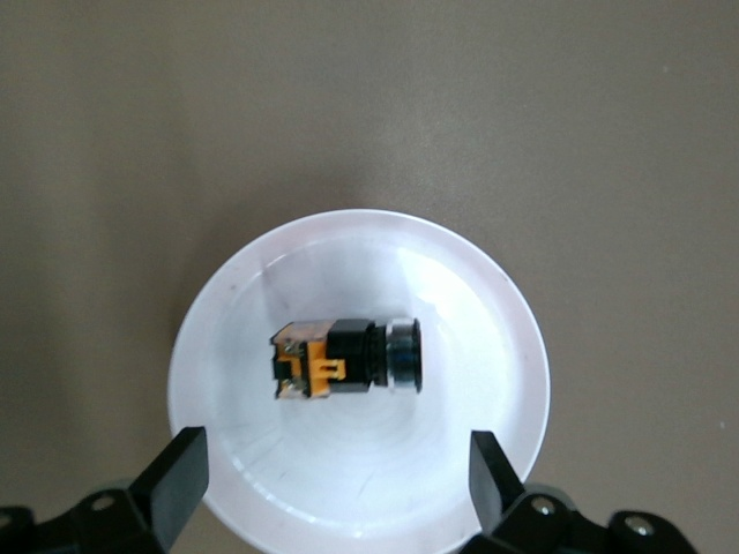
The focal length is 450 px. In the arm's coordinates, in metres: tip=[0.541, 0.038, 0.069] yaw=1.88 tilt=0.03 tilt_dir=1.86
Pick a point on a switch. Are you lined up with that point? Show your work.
Switch: at (348, 358)
Where the gripper would land: (345, 400)
Error right in the image ≈ 0.002 m
Error up in the image ≈ 0.022 m
Image right, in the arm's axes = (cos(yaw), sin(yaw)) = (cos(1.88), sin(1.88)) = (-0.304, 0.953)
Image up, in the arm's axes = (-sin(yaw), cos(yaw)) = (-0.953, -0.304)
Move = error right × image right + error up × image up = 0.002 × (-0.304, 0.953) + 0.022 × (-0.953, -0.304) = (-0.022, -0.005) m
Target = tip + move = (0.541, 0.038) + (-0.022, -0.005) = (0.519, 0.033) m
Length of the move = √((-0.022)² + (-0.005)²) = 0.023 m
Lined up (within 0.02 m)? 0.023 ≥ 0.02, so no
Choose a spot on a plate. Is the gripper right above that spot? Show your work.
Plate: at (485, 300)
Where the gripper would land: (345, 400)
Error right in the image ≈ 0.070 m
Error up in the image ≈ 0.042 m
Image right, in the arm's axes = (cos(yaw), sin(yaw)) = (cos(1.88), sin(1.88)) = (-0.304, 0.953)
Image up, in the arm's axes = (-sin(yaw), cos(yaw)) = (-0.953, -0.304)
Move = error right × image right + error up × image up = 0.070 × (-0.304, 0.953) + 0.042 × (-0.953, -0.304) = (-0.061, 0.054) m
Target = tip + move = (0.541, 0.038) + (-0.061, 0.054) = (0.480, 0.092) m
Length of the move = √((-0.061)² + 0.054²) = 0.081 m
Lined up (within 0.02 m)? 0.081 ≥ 0.02, so no
